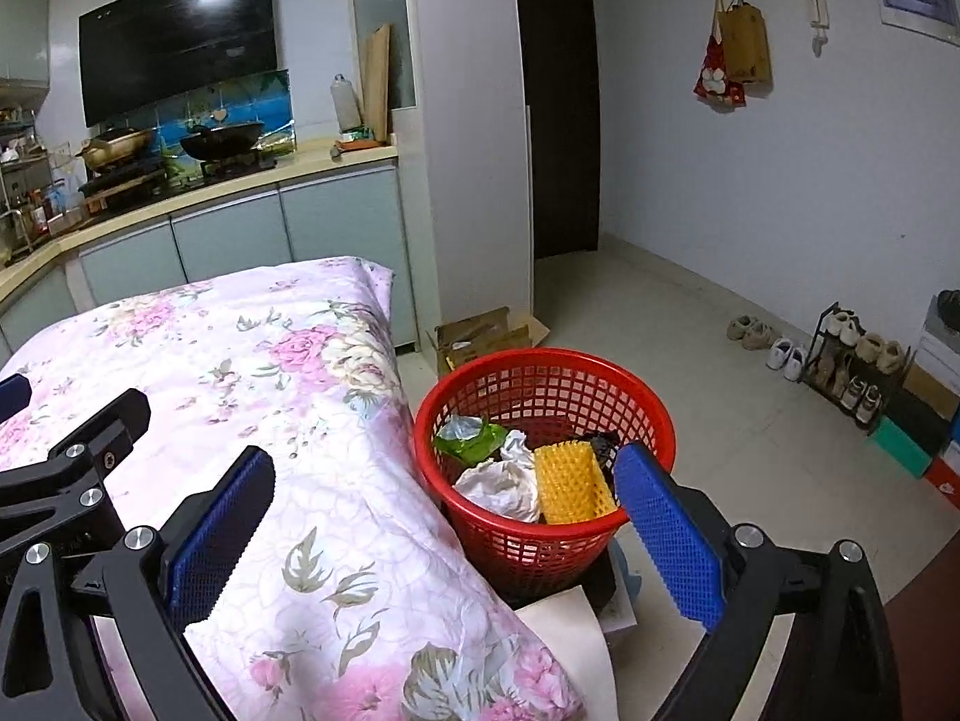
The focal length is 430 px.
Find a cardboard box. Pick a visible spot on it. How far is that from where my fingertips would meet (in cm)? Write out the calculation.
Where the fingertips would meet: pixel (447, 449), depth ≈ 12.9 cm
Cardboard box: pixel (492, 331), depth ≈ 123.3 cm
Forward = object depth - fingertip depth = 123.3 - 12.9 = 110.4 cm
Right of the fingertips ≈ 13.8 cm
Down from the fingertips ≈ -3.8 cm
Total distance = sqrt(forward^2 + right^2 + down^2) = sqrt(110.4^2 + 13.8^2 + (-3.8)^2) = 111.3 cm
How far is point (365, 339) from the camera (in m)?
0.417
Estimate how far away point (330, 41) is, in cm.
142.3
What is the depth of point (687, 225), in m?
1.825
